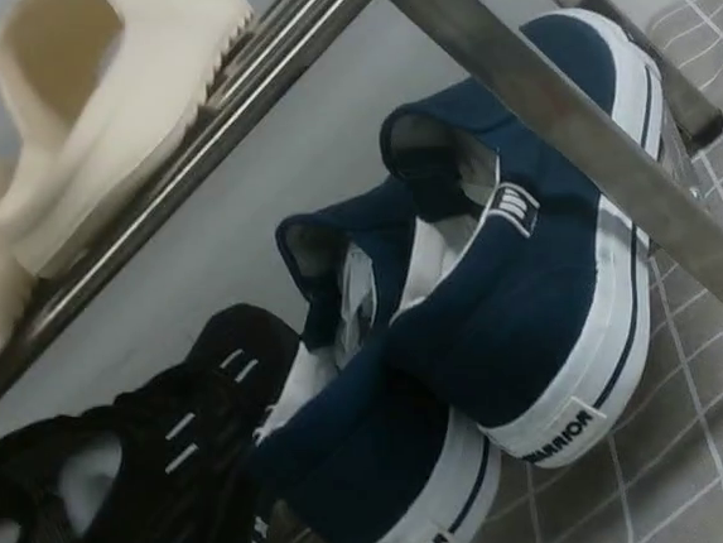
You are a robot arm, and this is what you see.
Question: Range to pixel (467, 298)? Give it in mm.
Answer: 354

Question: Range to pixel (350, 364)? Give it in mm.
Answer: 387

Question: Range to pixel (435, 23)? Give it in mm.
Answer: 303

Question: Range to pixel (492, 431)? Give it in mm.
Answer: 370

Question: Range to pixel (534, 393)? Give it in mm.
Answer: 351

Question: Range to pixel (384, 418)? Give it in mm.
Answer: 385

